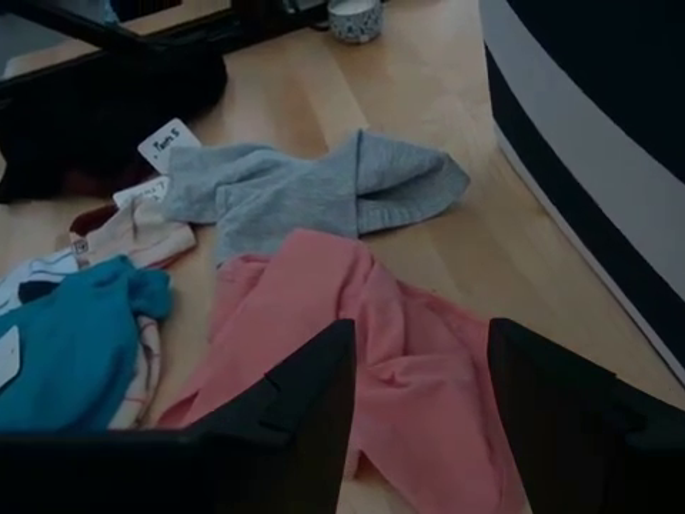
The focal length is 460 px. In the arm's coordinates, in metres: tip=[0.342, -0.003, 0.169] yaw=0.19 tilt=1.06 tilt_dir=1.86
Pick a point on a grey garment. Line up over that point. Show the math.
Grey garment: at (384, 183)
Going straight down, the gripper lands at: (451, 490)
Gap right in the image: about -0.028 m
Gap up in the image: about 0.201 m
Image right, in the arm's axes = (cos(yaw), sin(yaw)) = (cos(0.19), sin(0.19)) = (0.982, 0.189)
Image up, in the arm's axes = (-sin(yaw), cos(yaw)) = (-0.189, 0.982)
Move = gap right * image right + gap up * image up = -0.028 * (0.982, 0.189) + 0.201 * (-0.189, 0.982) = (-0.065, 0.192) m
Goal = tip + move = (0.342, -0.003) + (-0.065, 0.192) = (0.277, 0.189) m
Distance to move = sqrt((-0.065)^2 + 0.192^2) = 0.203 m
Lined up before the move (within 0.02 m)? 0.203 >= 0.02, so no
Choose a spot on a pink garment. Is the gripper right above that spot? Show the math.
Pink garment: at (425, 426)
Going straight down, the gripper lands at: (451, 490)
Gap right in the image: about -0.010 m
Gap up in the image: about 0.028 m
Image right, in the arm's axes = (cos(yaw), sin(yaw)) = (cos(0.19), sin(0.19)) = (0.982, 0.189)
Image up, in the arm's axes = (-sin(yaw), cos(yaw)) = (-0.189, 0.982)
Move = gap right * image right + gap up * image up = -0.010 * (0.982, 0.189) + 0.028 * (-0.189, 0.982) = (-0.015, 0.026) m
Goal = tip + move = (0.342, -0.003) + (-0.015, 0.026) = (0.327, 0.023) m
Distance to move = sqrt((-0.015)^2 + 0.026^2) = 0.030 m
Lined up (within 0.02 m)? 0.030 >= 0.02, so no
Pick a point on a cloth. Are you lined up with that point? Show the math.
Cloth: at (77, 327)
Going straight down, the gripper lands at: (451, 490)
Gap right in the image: about -0.232 m
Gap up in the image: about 0.102 m
Image right, in the arm's axes = (cos(yaw), sin(yaw)) = (cos(0.19), sin(0.19)) = (0.982, 0.189)
Image up, in the arm's axes = (-sin(yaw), cos(yaw)) = (-0.189, 0.982)
Move = gap right * image right + gap up * image up = -0.232 * (0.982, 0.189) + 0.102 * (-0.189, 0.982) = (-0.247, 0.056) m
Goal = tip + move = (0.342, -0.003) + (-0.247, 0.056) = (0.095, 0.053) m
Distance to move = sqrt((-0.247)^2 + 0.056^2) = 0.253 m
Lined up (within 0.02 m)? 0.253 >= 0.02, so no
